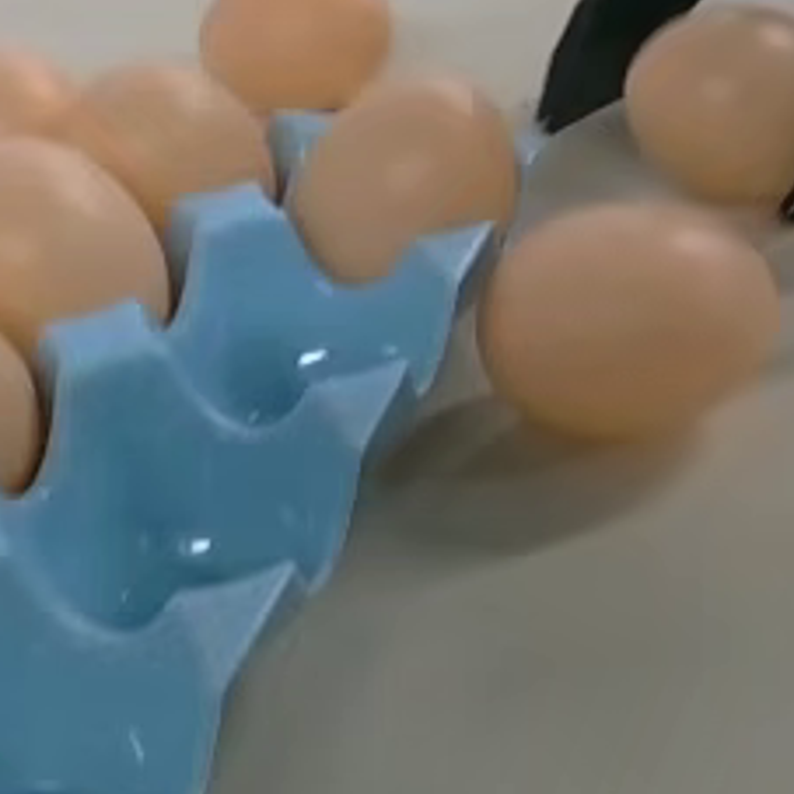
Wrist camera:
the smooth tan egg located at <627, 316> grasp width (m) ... 0.051
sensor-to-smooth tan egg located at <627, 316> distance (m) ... 0.233
